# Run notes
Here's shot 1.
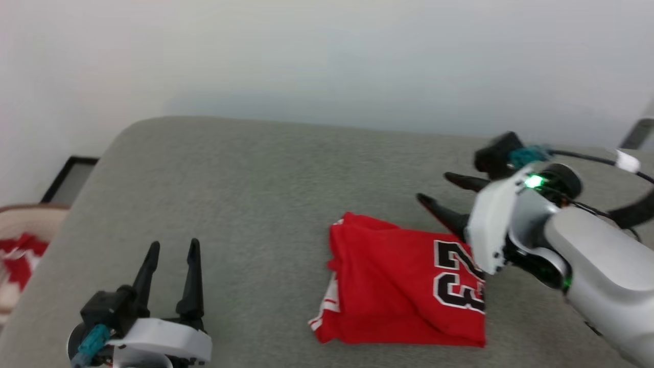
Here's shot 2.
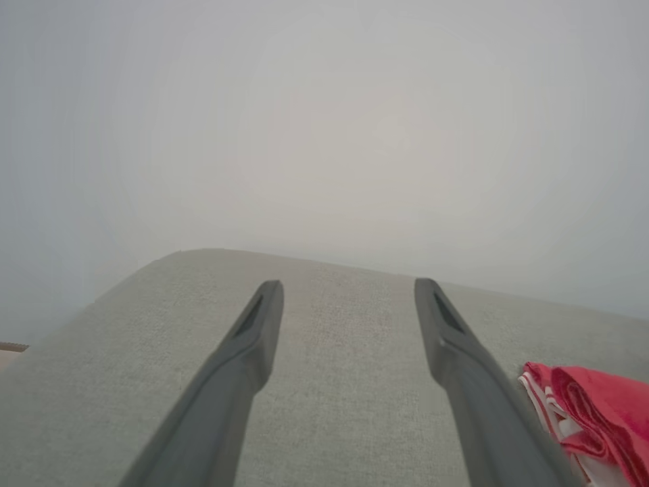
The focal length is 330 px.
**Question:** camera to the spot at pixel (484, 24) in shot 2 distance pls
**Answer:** approx. 0.485 metres

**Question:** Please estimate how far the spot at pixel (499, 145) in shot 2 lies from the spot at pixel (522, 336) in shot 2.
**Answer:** approx. 0.355 metres

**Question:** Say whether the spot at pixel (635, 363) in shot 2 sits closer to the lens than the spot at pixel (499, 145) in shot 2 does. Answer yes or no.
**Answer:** yes

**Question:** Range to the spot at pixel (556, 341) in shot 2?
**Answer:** approx. 0.345 metres

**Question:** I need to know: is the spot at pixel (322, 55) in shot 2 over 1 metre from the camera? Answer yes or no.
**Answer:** no

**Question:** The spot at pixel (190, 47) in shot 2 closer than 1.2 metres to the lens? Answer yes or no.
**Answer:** yes

